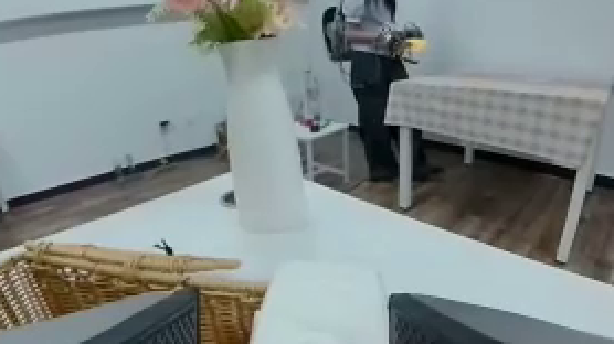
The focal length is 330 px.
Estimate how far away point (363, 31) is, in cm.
189.3
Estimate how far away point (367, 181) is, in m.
2.244
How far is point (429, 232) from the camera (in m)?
0.374
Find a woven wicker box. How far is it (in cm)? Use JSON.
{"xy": [60, 278], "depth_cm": 22.6}
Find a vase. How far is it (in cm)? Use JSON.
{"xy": [268, 177], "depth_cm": 38.7}
